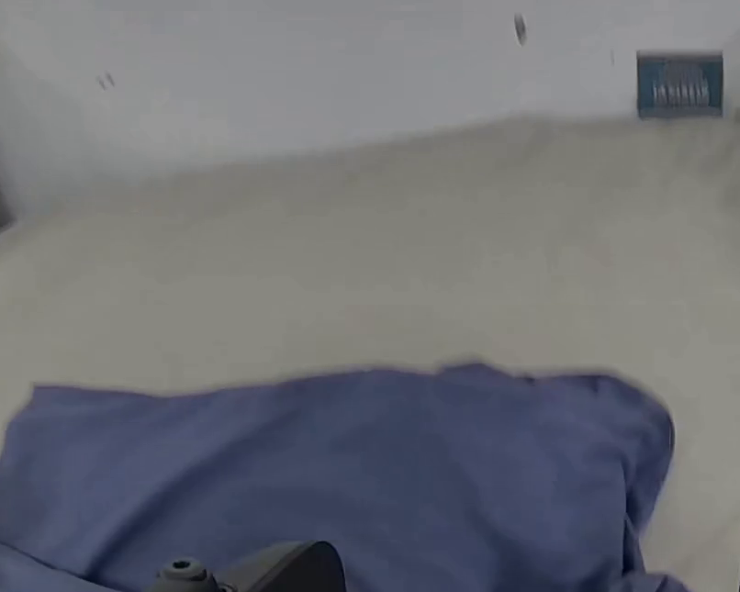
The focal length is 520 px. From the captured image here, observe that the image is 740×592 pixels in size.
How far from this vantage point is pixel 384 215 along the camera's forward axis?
686mm

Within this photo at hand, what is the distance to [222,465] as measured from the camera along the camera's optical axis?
1.282ft

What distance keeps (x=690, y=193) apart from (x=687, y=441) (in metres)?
0.380

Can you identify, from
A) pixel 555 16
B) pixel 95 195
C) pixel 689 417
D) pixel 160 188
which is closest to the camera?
pixel 689 417

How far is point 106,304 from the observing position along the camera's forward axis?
0.697 metres

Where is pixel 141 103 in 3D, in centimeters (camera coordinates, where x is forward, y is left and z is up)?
(117.1, 57.8, 44.5)

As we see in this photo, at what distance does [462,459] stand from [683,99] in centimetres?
90.2

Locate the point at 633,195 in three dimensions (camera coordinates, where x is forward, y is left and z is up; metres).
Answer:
(0.570, -0.314, 0.126)

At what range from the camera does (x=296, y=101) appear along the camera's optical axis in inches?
42.31

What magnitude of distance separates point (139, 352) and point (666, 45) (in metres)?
0.992

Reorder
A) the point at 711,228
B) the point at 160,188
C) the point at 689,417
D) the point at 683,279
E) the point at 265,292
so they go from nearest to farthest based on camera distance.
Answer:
the point at 689,417, the point at 683,279, the point at 711,228, the point at 265,292, the point at 160,188

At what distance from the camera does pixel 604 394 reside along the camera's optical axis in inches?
12.59

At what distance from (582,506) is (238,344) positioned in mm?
373

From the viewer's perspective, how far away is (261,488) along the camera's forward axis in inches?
14.45

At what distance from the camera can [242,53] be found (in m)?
1.044

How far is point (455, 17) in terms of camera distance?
0.896 metres

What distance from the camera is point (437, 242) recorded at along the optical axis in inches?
23.33

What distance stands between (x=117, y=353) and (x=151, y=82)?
0.811m

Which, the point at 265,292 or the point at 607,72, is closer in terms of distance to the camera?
the point at 265,292

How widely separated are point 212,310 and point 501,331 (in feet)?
1.105

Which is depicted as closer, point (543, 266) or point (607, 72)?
point (543, 266)

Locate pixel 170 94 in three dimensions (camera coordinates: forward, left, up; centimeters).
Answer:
(114.0, 49.1, 45.0)
